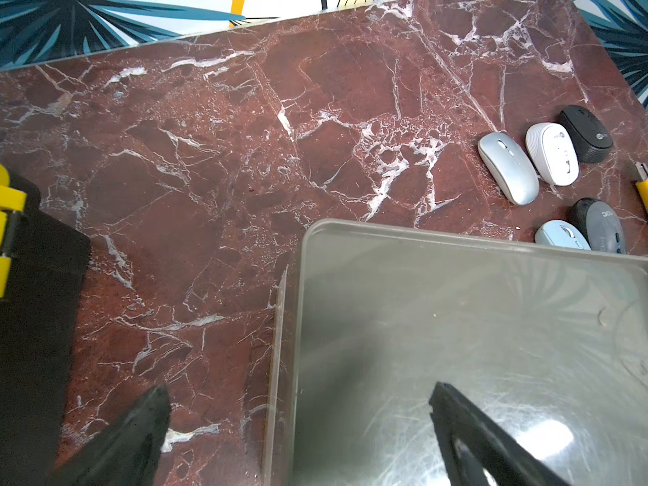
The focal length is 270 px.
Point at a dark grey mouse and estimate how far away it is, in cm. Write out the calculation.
Position in the image: (593, 216)
Endpoints: (586, 239), (616, 215)
Size in the image = √((616 - 586)² + (239 - 215)²) = 38 px
Real size ≈ 5.2 cm
Depth = focal length × real size / size in the image = 270 × 5.2 / 38 = 36.9 cm
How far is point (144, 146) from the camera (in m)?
0.348
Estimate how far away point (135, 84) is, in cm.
36.7
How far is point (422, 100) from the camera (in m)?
0.428
